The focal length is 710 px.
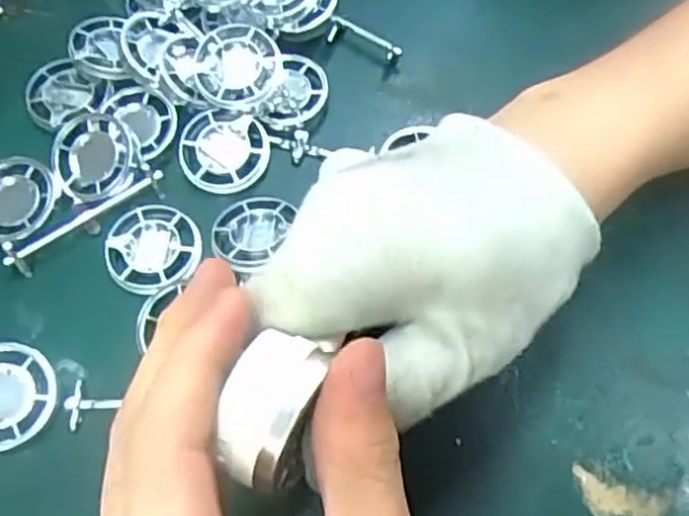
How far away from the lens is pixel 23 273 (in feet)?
0.977

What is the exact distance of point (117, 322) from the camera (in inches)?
11.60

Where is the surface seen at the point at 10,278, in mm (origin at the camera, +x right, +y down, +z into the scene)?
(-138, 8, 298)

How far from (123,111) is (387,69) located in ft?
0.413

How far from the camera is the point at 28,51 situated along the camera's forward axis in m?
0.347

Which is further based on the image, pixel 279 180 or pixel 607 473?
pixel 279 180

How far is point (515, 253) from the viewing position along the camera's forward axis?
0.198m

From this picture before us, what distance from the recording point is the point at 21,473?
26.4 cm

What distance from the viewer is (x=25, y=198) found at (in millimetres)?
304

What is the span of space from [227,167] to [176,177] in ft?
0.086

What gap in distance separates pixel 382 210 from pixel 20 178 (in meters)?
0.180

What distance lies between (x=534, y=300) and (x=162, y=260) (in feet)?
0.516

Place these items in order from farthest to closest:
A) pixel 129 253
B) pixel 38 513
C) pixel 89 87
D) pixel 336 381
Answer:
1. pixel 89 87
2. pixel 129 253
3. pixel 38 513
4. pixel 336 381

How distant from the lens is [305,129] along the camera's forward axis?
324 millimetres

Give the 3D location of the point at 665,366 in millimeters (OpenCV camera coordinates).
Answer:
(129, 44, 286)

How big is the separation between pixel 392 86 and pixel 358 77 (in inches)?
0.69

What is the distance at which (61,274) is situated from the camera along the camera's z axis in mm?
301

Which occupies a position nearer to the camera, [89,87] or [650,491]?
[650,491]

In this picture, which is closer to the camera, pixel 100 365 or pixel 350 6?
pixel 100 365

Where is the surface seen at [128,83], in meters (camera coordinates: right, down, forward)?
(-0.099, -0.080, 0.324)

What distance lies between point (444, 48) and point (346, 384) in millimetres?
230

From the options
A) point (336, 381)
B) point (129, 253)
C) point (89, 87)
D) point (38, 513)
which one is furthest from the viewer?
point (89, 87)

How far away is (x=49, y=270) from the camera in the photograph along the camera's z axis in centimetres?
30.1
